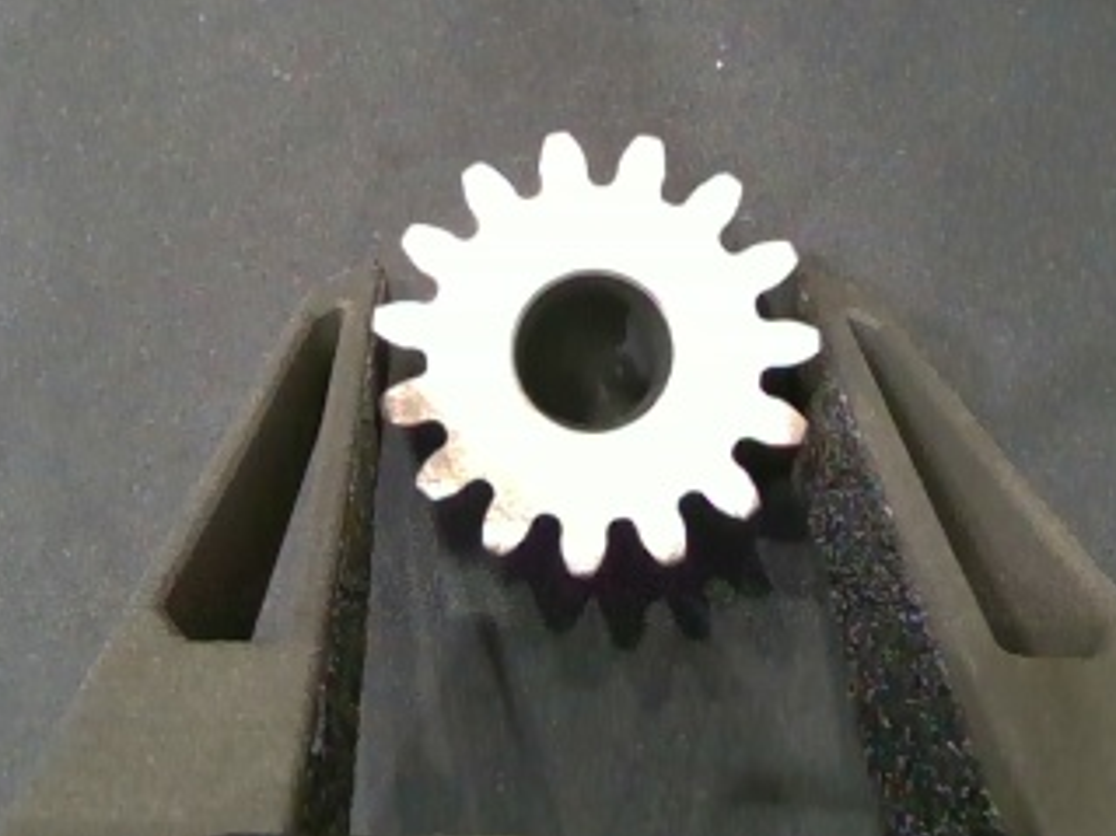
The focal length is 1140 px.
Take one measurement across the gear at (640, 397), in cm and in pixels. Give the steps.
Real size ≈ 3.8 cm
Edges: (476, 233), (753, 510)
Size in pixels = √((753 - 476)² + (510 - 233)²) = 392 px
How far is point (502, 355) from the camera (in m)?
0.111
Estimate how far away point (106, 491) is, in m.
0.136
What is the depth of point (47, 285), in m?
0.137
